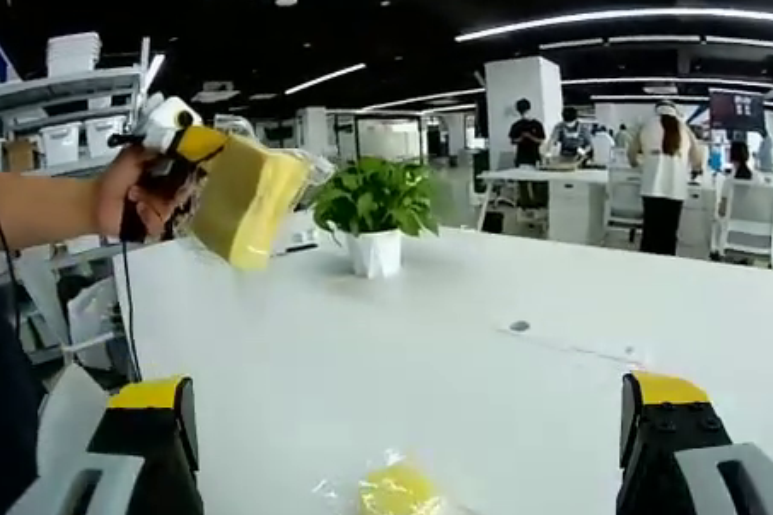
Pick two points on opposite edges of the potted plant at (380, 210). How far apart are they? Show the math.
Actual size ≈ 26.7 cm
Edges: (347, 237), (428, 173)
Apparent size = √((428 − 347)² + (237 − 173)²) = 103 px
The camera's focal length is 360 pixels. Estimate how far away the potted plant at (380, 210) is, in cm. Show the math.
Distance = focal length × actual size ÷ apparent size = 360 × 26.7 ÷ 103 = 93.3 cm
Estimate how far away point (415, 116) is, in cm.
590.7
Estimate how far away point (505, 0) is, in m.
3.321
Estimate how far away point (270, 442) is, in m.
0.372
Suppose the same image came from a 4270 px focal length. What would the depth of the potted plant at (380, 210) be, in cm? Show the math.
Distance = focal length × actual size ÷ apparent size = 4270 × 26.7 ÷ 103 = 1106.9 cm
